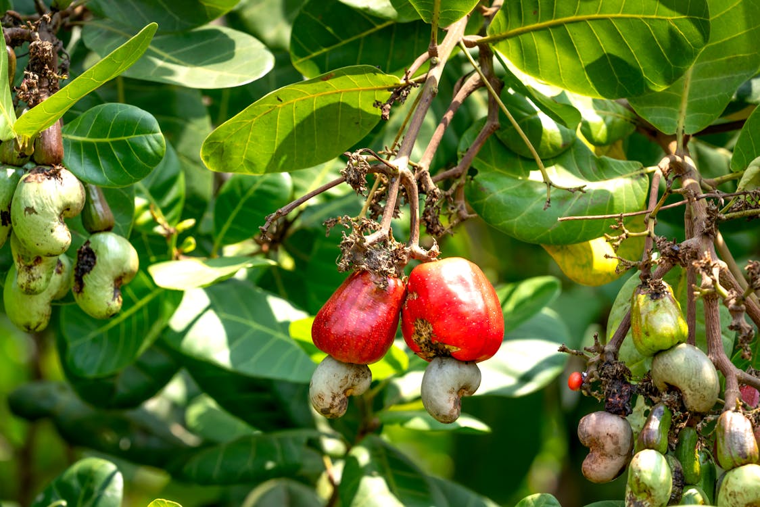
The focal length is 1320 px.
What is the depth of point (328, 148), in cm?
86.5
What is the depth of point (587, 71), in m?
0.863
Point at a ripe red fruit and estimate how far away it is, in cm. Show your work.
Location: (452, 311)
Endpoints: (414, 268), (489, 356)
Size in pixels = sqrt((489 - 414)^2 + (356 - 268)^2) = 116 px
Actual size ≈ 6.5 cm
Depth = focal length * actual size / size in pixels = 1320 * 6.5 / 116 = 74.0 cm
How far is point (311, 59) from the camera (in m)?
0.990
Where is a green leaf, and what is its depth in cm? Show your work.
Location: (299, 123)
Endpoints: (205, 163), (398, 82)
Size in pixels = sqrt((398 - 205)^2 + (163 - 82)^2) = 209 px
Actual size ≈ 13.4 cm
Depth = focal length * actual size / size in pixels = 1320 * 13.4 / 209 = 84.6 cm
